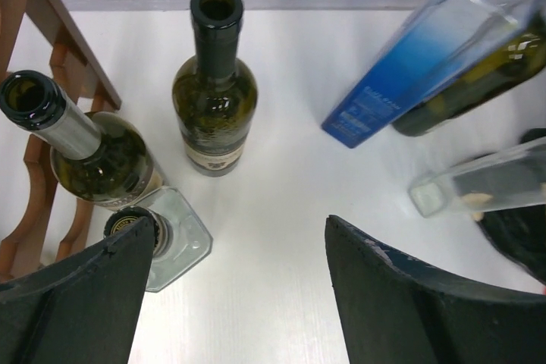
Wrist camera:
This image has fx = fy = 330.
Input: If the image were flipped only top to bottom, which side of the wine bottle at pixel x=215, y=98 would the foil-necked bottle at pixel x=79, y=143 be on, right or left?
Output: left
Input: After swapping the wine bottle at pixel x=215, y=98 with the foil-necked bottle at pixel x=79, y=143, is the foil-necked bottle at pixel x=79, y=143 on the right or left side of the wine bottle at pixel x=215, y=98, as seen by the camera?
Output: right
